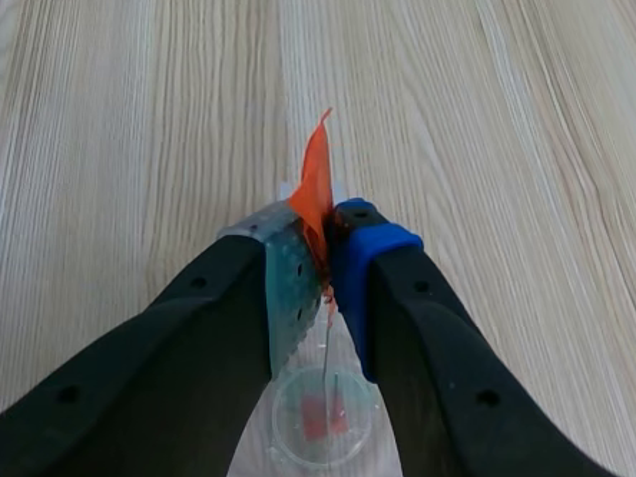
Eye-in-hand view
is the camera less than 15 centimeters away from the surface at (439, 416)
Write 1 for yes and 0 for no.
1
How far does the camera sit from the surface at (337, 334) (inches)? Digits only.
11.3
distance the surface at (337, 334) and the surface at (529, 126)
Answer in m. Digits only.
0.180
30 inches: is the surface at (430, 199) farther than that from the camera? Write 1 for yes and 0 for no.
0
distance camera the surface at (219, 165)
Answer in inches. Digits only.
13.1
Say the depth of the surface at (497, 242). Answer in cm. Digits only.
30.8
